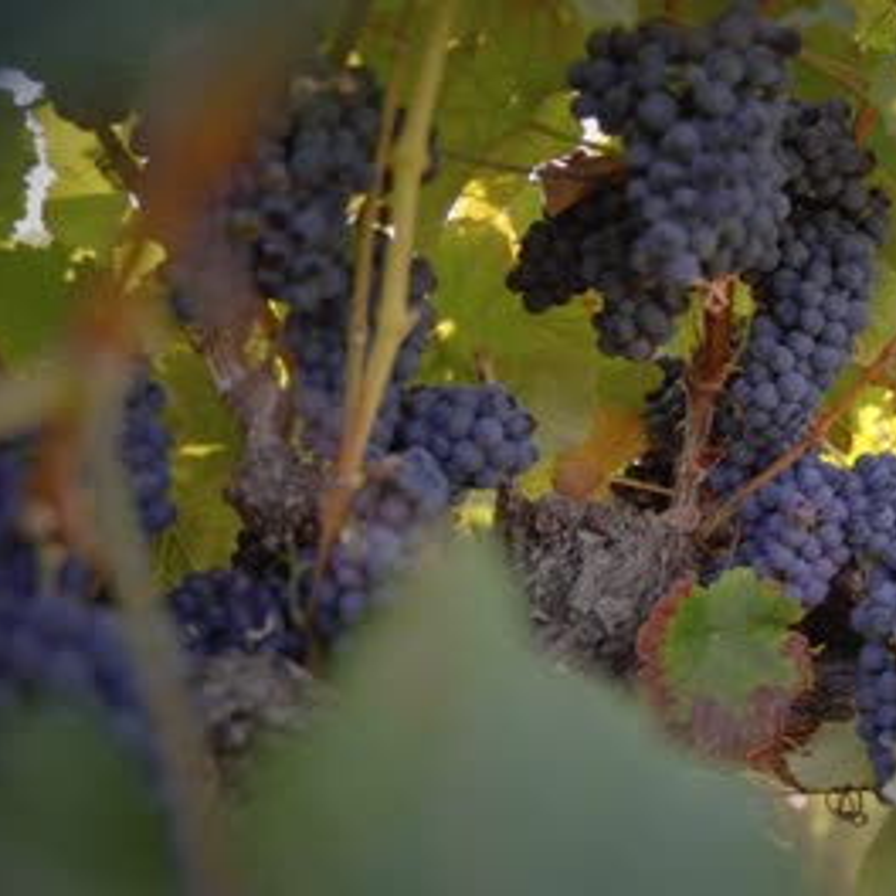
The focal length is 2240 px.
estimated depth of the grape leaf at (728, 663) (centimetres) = 96.1
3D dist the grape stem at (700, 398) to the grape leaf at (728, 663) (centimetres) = 13.8
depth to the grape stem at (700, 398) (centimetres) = 103.6
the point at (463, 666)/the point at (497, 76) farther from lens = point at (497, 76)
